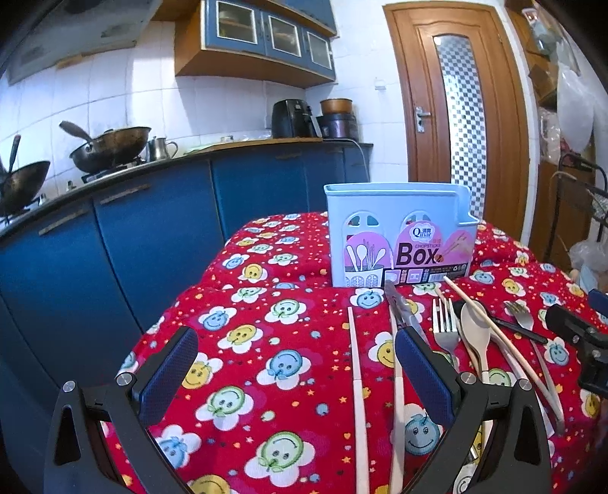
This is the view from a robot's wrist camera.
Please tell me the depth of the spot at pixel [212, 354] as seen from the camera. Answer in cm. No need to be exact. Format: JSON
=> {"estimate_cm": 18}
Please tell me the depth of the spot at pixel [404, 198] as seen from the camera. Answer in cm. No need to be exact. Format: JSON
=> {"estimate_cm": 21}
Please tell me the depth of the spot at pixel [161, 384] as seen from the camera. Answer in cm. No need to be exact. Format: JSON
=> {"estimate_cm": 7}
Please tell me the depth of the spot at pixel [195, 354] as seen from the camera. Answer in cm. No need to be exact. Format: JSON
=> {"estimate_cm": 10}
Please tell me the depth of the spot at pixel [212, 386] as seen from the camera. Answer in cm. No need to be exact. Format: JSON
=> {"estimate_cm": 15}
Please tell me the depth of the spot at pixel [463, 142] as seen from the camera. Answer in cm. No need to be exact. Format: JSON
=> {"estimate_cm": 107}
Guess how far the spot at pixel [371, 144] is from the lens. Answer in cm. No need to be exact. Format: JSON
=> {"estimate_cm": 145}
